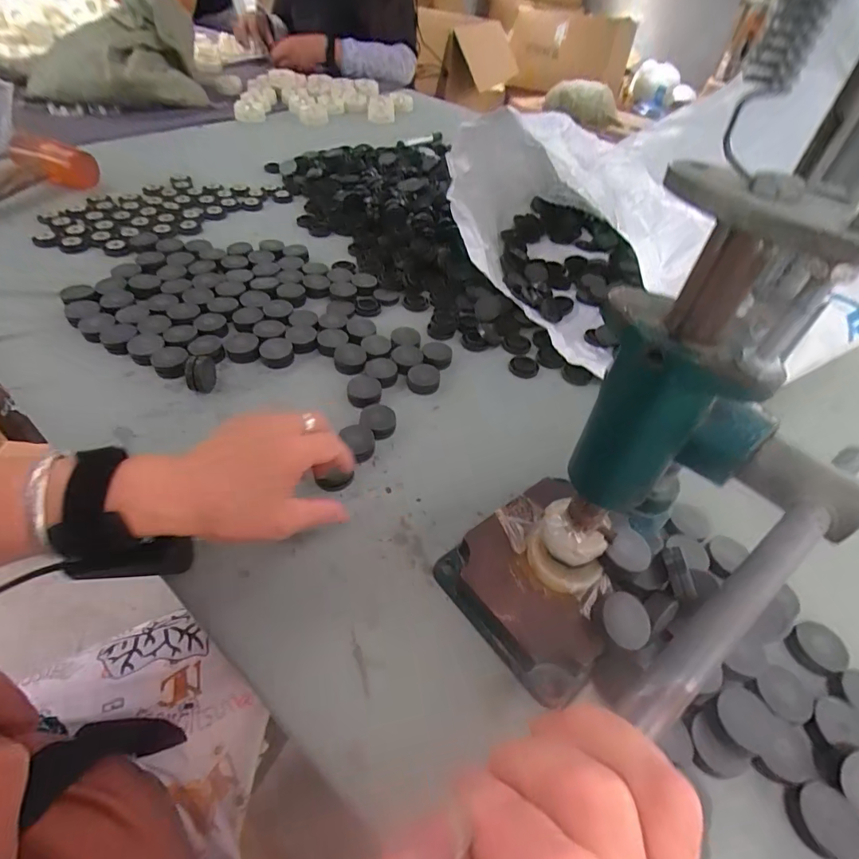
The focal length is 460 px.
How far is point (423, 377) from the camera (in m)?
0.472
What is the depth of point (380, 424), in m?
0.422
